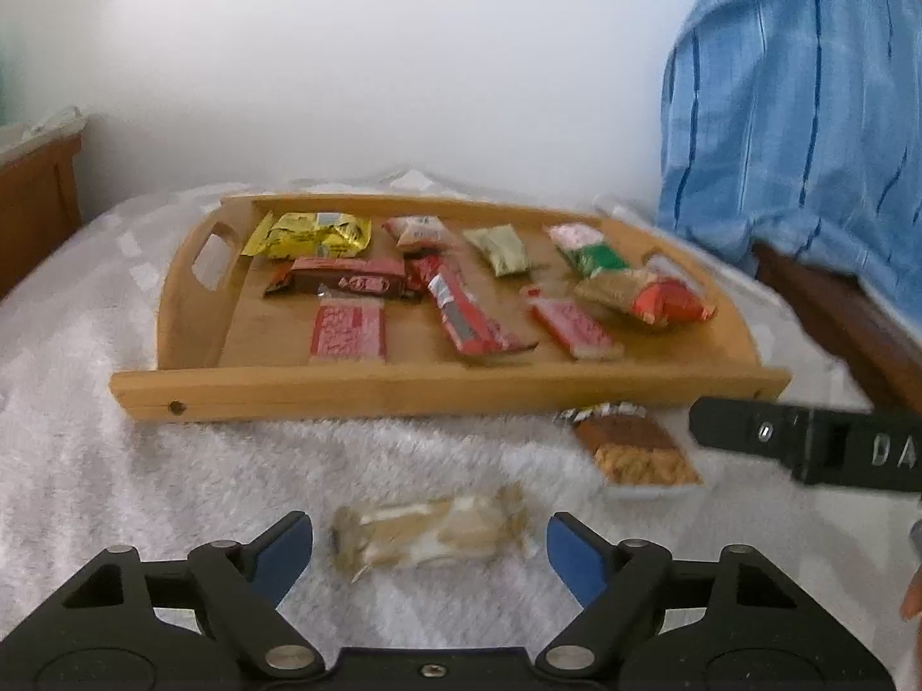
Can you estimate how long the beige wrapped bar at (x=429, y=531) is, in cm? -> 7.4
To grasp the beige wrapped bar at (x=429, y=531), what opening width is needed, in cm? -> 2.3
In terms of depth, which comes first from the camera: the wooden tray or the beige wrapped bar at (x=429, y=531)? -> beige wrapped bar
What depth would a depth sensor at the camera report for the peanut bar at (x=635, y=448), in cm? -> 18.7
